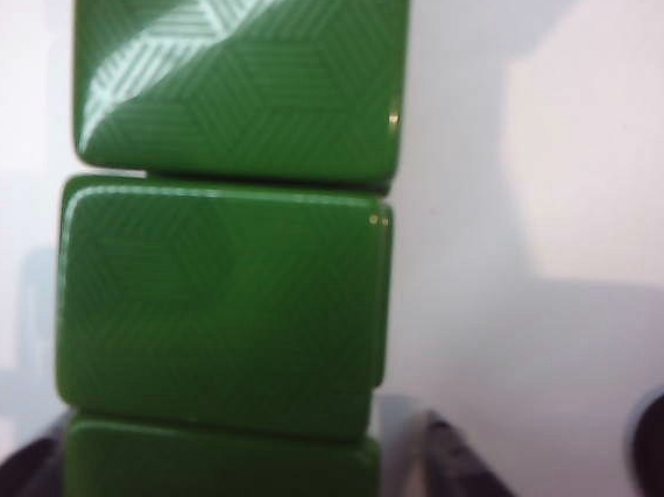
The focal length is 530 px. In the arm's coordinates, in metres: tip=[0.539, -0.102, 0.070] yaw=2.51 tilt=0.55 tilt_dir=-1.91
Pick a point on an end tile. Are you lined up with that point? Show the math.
End tile: pixel (223, 466)
Going straight down, the gripper lands at: (249, 430)
Offset right in the image: about 0.003 m
Offset up in the image: about 0.005 m, ignoring height (the point only appears below the landing spot because of the viewpoint)
Image right, in the arm's axes = (cos(yaw), sin(yaw)) = (cos(2.51), sin(2.51)) = (-0.807, 0.590)
Image up, in the arm's axes = (-sin(yaw), cos(yaw)) = (-0.590, -0.807)
Move = offset right * image right + offset up * image up = 0.003 * (-0.807, 0.590) + 0.005 * (-0.590, -0.807) = (-0.005, -0.002) m
Goal = tip + move = (0.539, -0.102) + (-0.005, -0.002) = (0.534, -0.104) m
Length of the move = sqrt((-0.005)^2 + (-0.002)^2) = 0.005 m
Lined up (within 0.02 m)? 0.005 < 0.02, so yes
